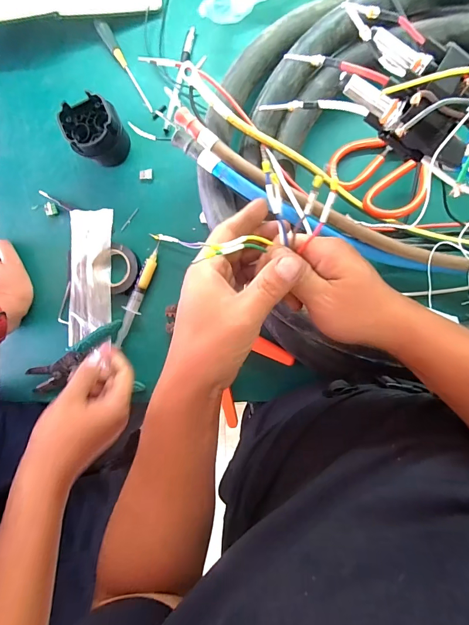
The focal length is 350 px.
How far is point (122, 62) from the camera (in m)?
0.495
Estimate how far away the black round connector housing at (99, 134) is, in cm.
47.9
